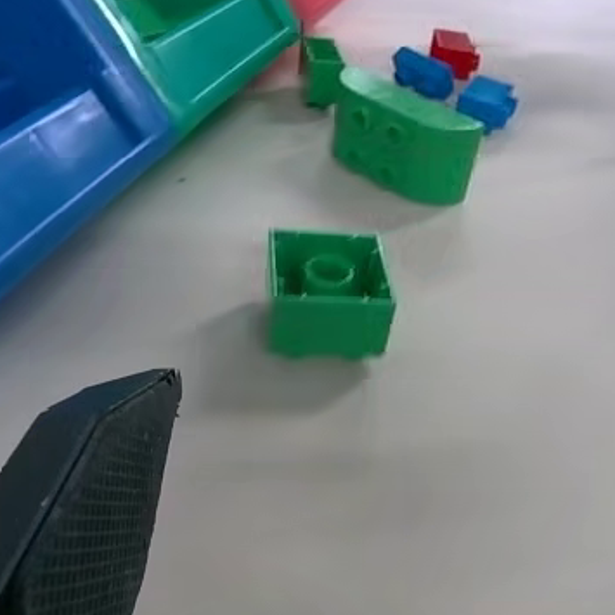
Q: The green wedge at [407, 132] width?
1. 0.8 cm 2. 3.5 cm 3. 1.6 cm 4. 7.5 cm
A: 2
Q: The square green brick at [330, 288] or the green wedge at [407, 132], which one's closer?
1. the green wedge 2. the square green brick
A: 2
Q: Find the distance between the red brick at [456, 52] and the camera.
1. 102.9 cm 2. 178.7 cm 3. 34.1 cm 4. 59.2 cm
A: 3
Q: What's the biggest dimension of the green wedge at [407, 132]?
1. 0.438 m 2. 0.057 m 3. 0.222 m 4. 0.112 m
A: 2
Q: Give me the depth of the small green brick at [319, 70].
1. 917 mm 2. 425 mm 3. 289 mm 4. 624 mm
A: 3
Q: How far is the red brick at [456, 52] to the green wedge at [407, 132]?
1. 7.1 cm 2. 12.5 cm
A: 2
